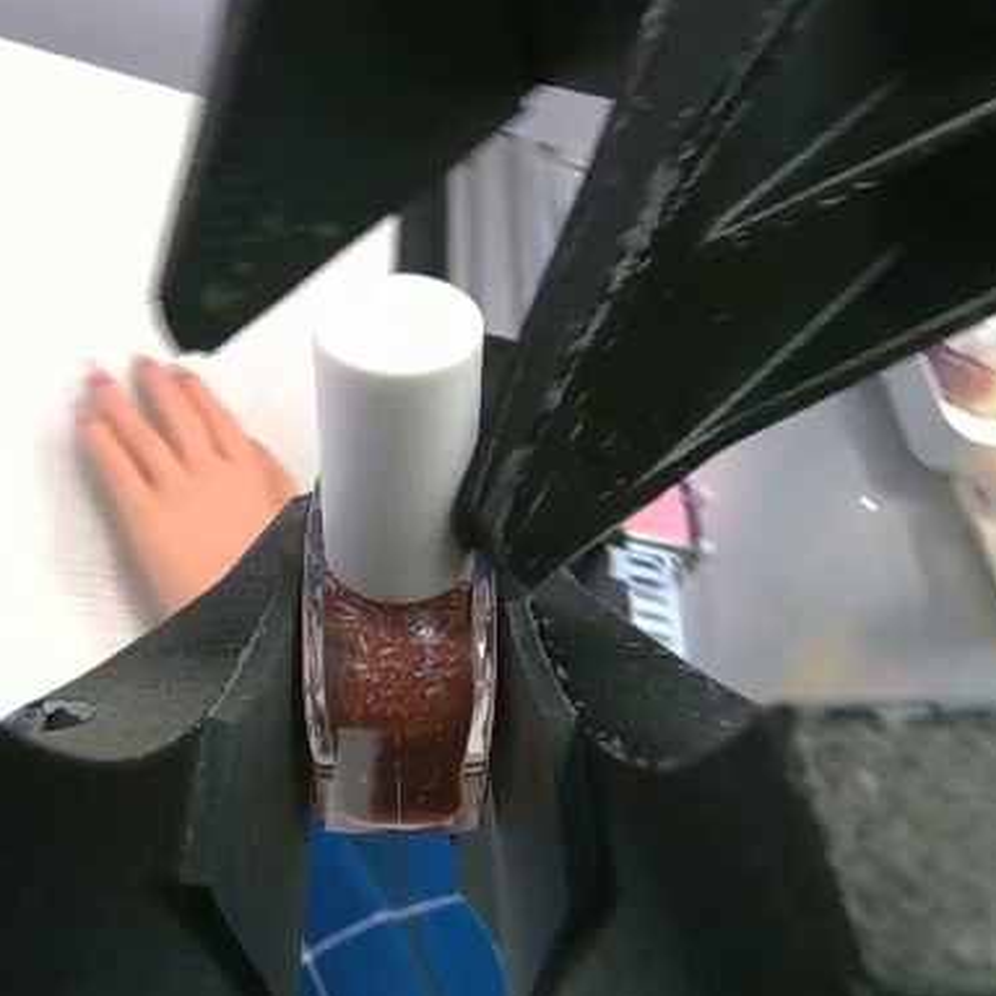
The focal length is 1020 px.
Q: What is the distance between the camera and the small bottle?
(A) 10.9 cm (B) 5.0 cm (C) 52.5 cm (D) 23.9 cm
A: (A)
Q: Taking depth into account, what's the distance between the small bottle seen at 399,602 and the smooth white cylindrical cap seen at 399,336?
(A) 3.2 cm (B) 0.8 cm (C) 2.1 cm (D) 1.3 cm
A: (A)
Q: Tell me if the smooth white cylindrical cap would slide into a 3 cm opening without touching the sides.
(A) No (B) Yes
A: (B)
